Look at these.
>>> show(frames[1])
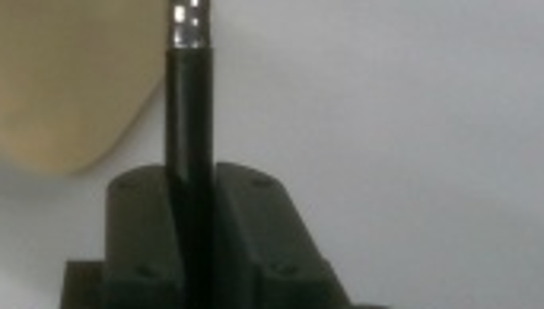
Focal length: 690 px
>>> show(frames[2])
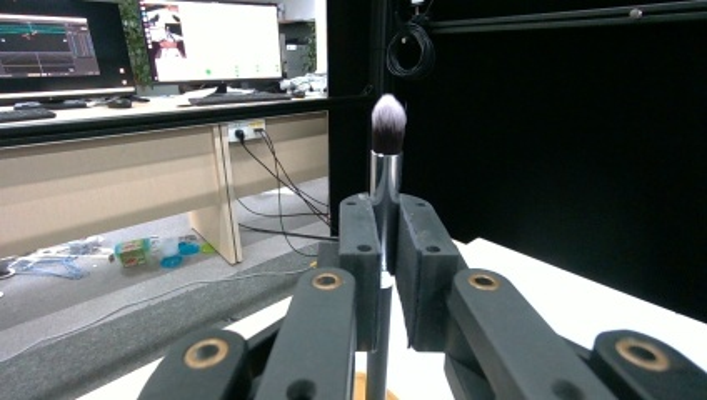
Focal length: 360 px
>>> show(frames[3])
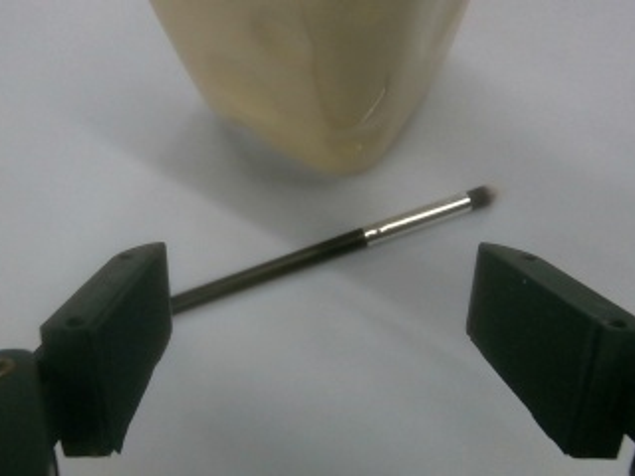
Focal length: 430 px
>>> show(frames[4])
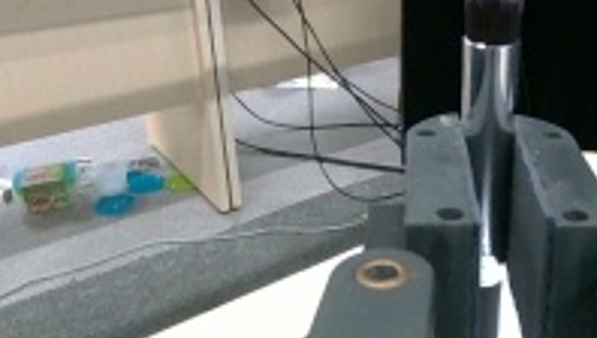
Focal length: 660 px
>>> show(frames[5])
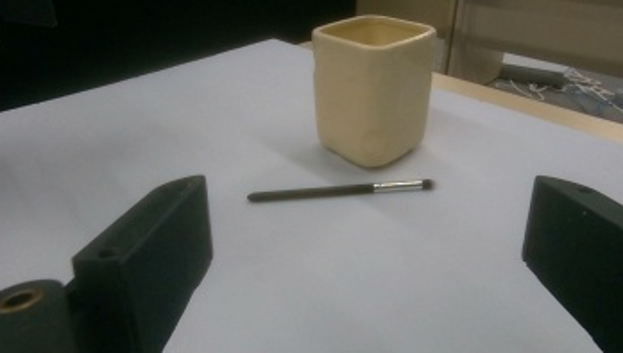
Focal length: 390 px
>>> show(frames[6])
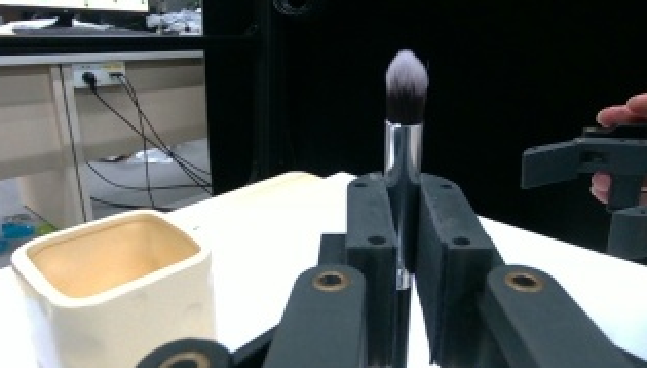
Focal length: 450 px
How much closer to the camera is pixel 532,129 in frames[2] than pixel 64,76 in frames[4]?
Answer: 43.9 centimetres.
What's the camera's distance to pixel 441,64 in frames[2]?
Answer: 119.6 centimetres.
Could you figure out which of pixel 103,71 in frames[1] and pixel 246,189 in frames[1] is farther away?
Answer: Pixel 103,71 in frames[1].
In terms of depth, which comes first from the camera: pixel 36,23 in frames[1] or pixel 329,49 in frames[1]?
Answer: Pixel 36,23 in frames[1].
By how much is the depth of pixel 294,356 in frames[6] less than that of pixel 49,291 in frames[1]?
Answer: 13.1 centimetres.
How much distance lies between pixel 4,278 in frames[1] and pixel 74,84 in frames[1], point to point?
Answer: 6.1 centimetres.
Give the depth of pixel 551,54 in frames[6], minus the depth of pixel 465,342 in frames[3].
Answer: 82.8 centimetres.
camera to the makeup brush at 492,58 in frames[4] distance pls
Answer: 9.0 centimetres.
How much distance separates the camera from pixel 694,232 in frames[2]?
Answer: 83.9 centimetres.
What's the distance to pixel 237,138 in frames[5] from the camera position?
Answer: 40.3 centimetres.
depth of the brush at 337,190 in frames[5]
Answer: 32.1 centimetres.
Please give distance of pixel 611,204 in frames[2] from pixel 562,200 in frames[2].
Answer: 11.7 centimetres.
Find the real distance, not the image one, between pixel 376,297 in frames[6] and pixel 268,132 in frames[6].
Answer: 146.4 centimetres.
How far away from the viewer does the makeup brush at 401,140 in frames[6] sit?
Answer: 9.5 centimetres.
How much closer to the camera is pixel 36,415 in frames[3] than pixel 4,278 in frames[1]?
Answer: 13.9 centimetres.
